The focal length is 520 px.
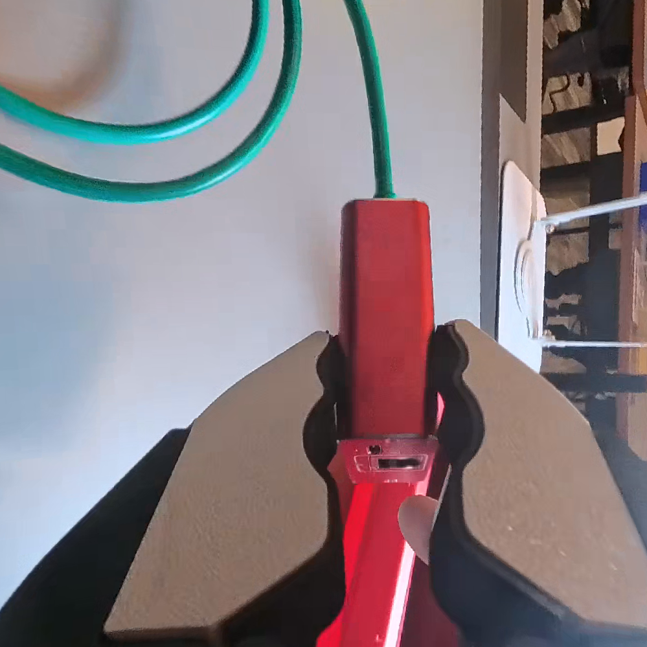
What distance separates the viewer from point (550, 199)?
263.8 cm

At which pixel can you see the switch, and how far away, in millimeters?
(383, 274), 129 millimeters

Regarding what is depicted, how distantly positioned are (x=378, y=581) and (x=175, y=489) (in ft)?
0.67

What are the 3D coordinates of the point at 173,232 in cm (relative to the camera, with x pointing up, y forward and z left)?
(3.3, 21.9, 5.6)

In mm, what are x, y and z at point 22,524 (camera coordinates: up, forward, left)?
(-64, 171, 91)

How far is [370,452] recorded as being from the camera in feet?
0.40

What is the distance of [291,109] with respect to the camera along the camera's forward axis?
0.28m

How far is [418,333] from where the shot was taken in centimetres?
12.2

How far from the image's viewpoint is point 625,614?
0.184 ft

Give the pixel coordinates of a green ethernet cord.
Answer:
(381, 126)

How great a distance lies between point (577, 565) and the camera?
6.3cm

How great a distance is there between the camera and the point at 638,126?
1544mm

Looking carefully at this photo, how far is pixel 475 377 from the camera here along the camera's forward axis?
0.10 meters
